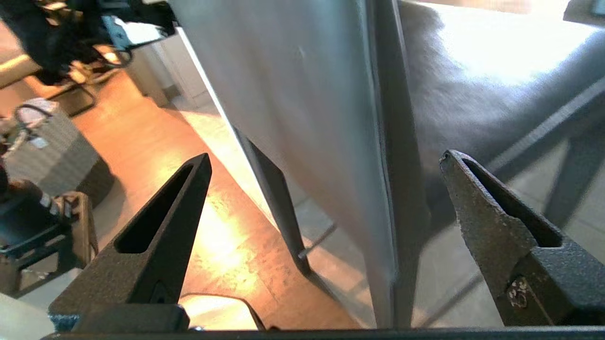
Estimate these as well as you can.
camera distance the surface at x=248, y=258 minus the surface at x=543, y=71 (mm): 592
more distant of the surface at x=242, y=174 / the surface at x=423, y=46: surface at x=242, y=174
the surface at x=196, y=147 vs the surface at x=456, y=275 farther: surface at x=196, y=147
lens-to-surface at x=577, y=161 distance (mm): 430
the surface at x=577, y=161–the surface at x=423, y=46 distance (mm): 276
